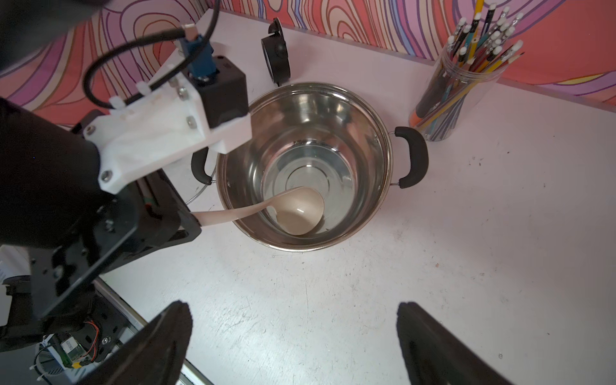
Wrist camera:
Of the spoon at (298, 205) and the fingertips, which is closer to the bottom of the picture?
The fingertips are closer to the bottom edge than the spoon at (298, 205).
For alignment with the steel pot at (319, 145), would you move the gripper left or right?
It's right for the steel pot at (319, 145).
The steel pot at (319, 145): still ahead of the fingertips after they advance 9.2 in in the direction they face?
Yes
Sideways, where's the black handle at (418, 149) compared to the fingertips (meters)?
0.162 m right.
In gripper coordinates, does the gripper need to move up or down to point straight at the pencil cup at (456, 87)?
It's up in the gripper's frame.
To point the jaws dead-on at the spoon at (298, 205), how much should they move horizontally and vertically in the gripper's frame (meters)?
You'd move 0.001 m left and 0.105 m down.
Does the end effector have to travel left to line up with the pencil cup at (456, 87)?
No
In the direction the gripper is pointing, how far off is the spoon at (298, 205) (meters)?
0.276 m in the pointing direction.
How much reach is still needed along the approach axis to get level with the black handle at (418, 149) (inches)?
Approximately 8.9 in.
